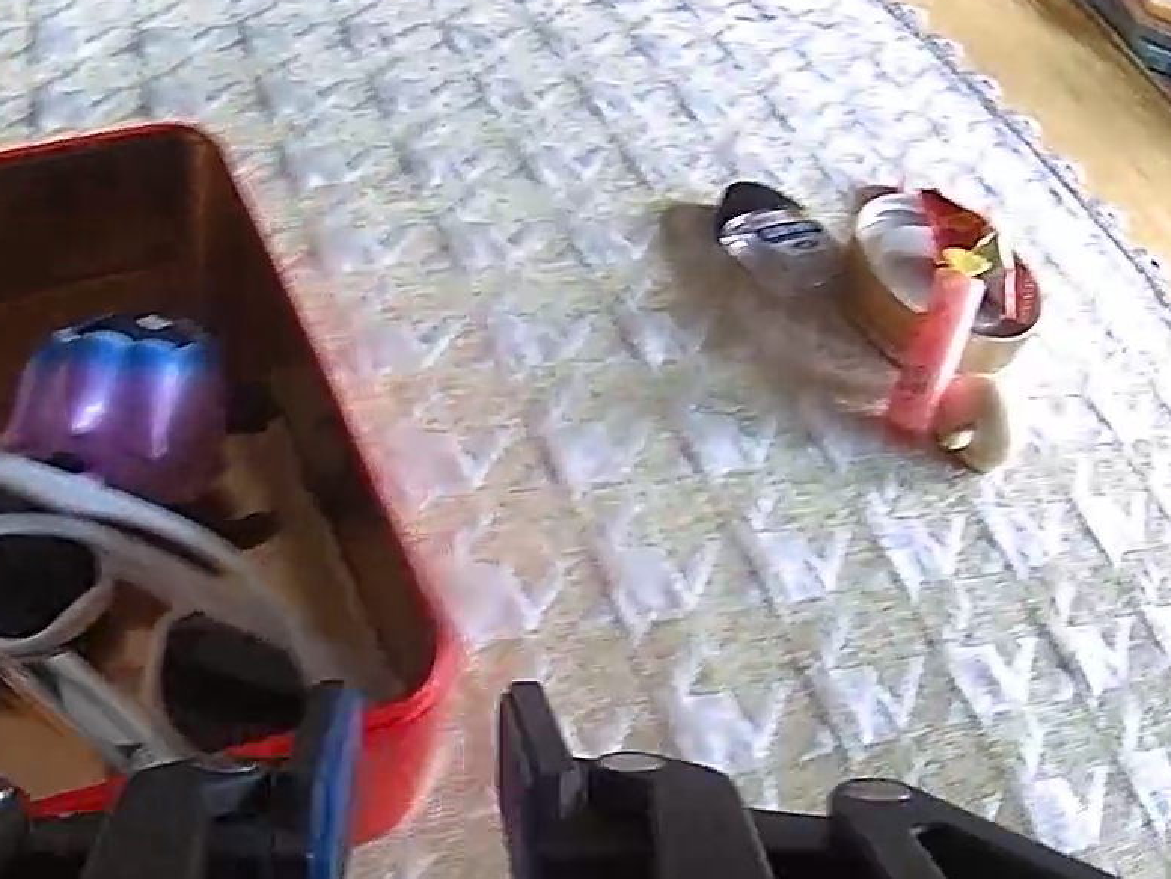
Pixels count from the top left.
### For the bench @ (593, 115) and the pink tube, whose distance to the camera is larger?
the bench

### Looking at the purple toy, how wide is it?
48mm

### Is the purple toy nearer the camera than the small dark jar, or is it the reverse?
the purple toy

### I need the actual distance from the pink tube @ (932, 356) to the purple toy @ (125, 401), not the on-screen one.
236mm

